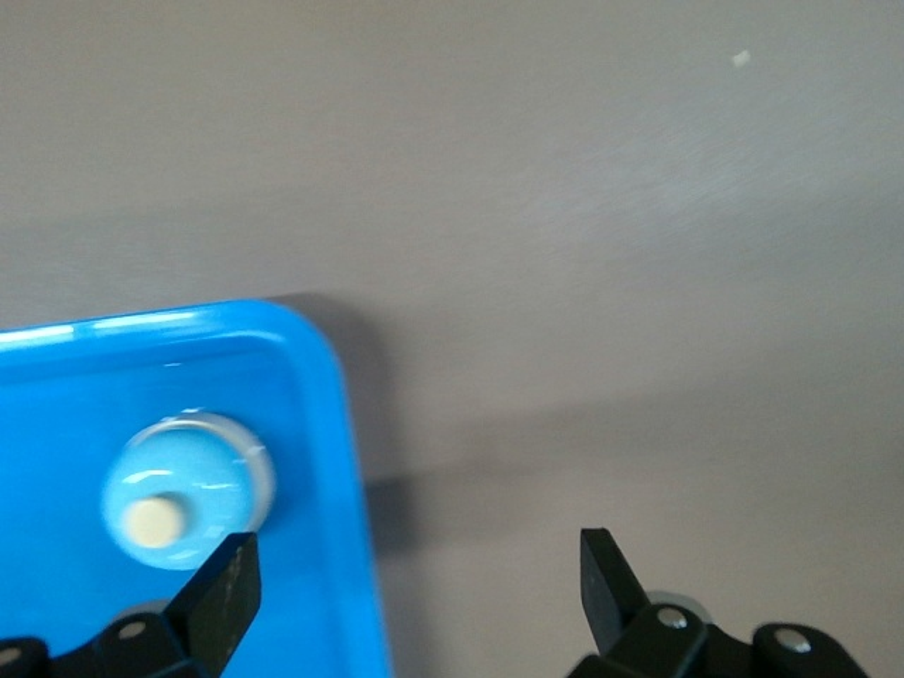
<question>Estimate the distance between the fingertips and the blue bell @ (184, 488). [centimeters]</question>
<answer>10.6 cm</answer>
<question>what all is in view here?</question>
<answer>blue tray, light blue dome with pale knob, black gripper fingers, grey surface</answer>
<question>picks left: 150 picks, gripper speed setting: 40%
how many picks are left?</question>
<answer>There are 150 picks left.</answer>
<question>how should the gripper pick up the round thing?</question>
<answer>Grip it gently by the sides near its base and don't press on the top.</answer>
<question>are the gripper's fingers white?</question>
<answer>no, they're black</answer>
